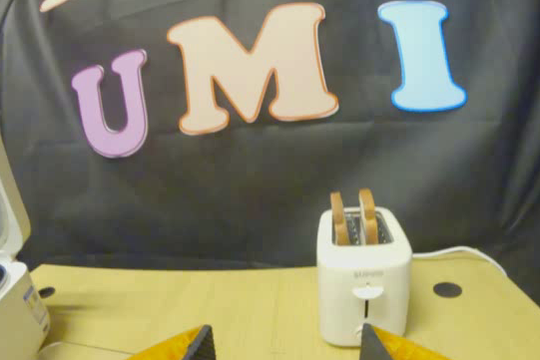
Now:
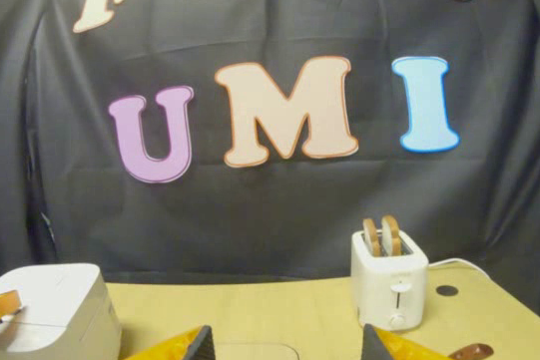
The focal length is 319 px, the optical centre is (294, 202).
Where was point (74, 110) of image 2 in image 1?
[39, 87]
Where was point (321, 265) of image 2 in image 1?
[297, 250]
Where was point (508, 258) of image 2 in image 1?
[529, 247]
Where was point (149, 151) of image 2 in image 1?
[108, 122]
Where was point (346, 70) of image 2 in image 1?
[320, 17]
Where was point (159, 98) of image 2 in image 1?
[114, 65]
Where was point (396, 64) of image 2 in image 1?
[383, 9]
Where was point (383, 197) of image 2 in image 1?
[373, 168]
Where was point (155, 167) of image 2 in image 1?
[114, 139]
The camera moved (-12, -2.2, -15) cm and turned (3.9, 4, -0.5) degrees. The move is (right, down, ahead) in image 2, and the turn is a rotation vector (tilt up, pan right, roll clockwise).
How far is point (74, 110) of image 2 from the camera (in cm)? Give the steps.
Match in image 1: (39, 87)
Lens distortion: too large to triangulate
Depth ≈ 78.6 cm
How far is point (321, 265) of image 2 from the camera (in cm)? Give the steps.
Match in image 1: (297, 250)
Lens distortion: too large to triangulate
Depth ≈ 88.0 cm
